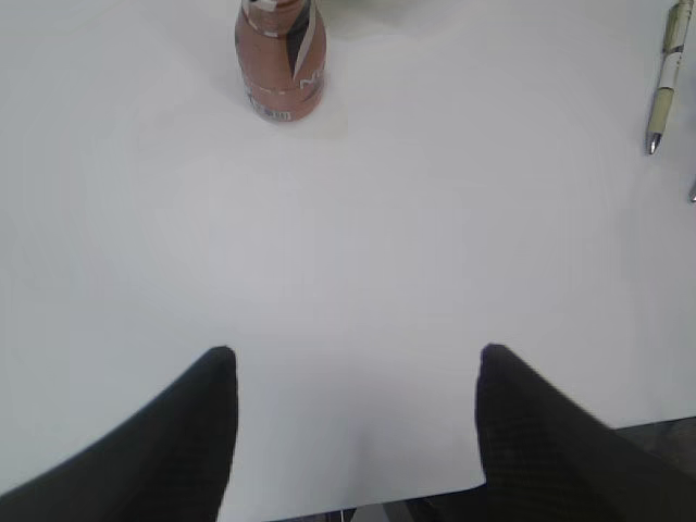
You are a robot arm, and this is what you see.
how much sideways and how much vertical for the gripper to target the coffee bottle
Left: 4.2 cm and up: 7.5 cm
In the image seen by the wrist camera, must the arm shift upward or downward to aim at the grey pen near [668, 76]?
Up
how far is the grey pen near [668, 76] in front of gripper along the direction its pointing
34.9 cm
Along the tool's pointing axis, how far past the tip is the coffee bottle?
21.8 cm
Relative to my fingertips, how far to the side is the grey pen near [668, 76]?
Right: 24.9 cm
